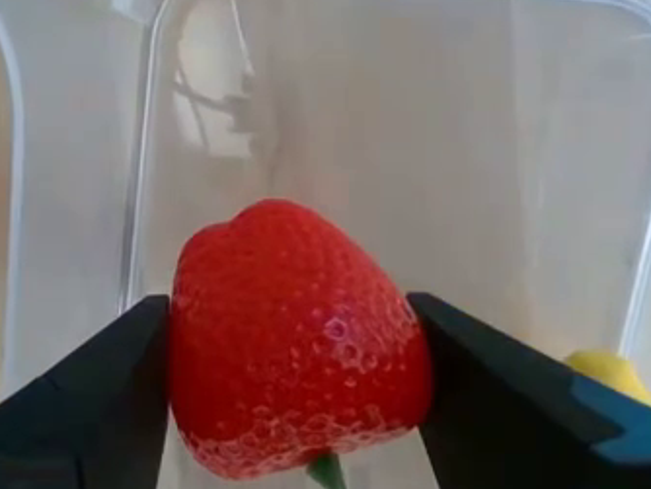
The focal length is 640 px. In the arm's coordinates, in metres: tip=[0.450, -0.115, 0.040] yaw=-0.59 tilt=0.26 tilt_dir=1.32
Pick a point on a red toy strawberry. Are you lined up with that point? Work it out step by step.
Red toy strawberry: pixel (295, 339)
Spot straight below the gripper: (297, 319)
Error right in the picture: about 0.000 m
Error up in the picture: about 0.004 m
Picture right, in the arm's axes = (cos(yaw), sin(yaw)) = (cos(-0.59), sin(-0.59)) = (0.831, -0.556)
Picture up, in the arm's axes = (-sin(yaw), cos(yaw)) = (0.556, 0.831)
Move = error right * picture right + error up * picture up = 0.000 * (0.831, -0.556) + 0.004 * (0.556, 0.831) = (0.002, 0.003) m
Target = tip + move = (0.450, -0.115) + (0.002, 0.003) = (0.452, -0.112) m
Length of the move = sqrt(0.002^2 + 0.003^2) = 0.004 m
Lined up (within 0.02 m)? 0.004 < 0.02, so yes
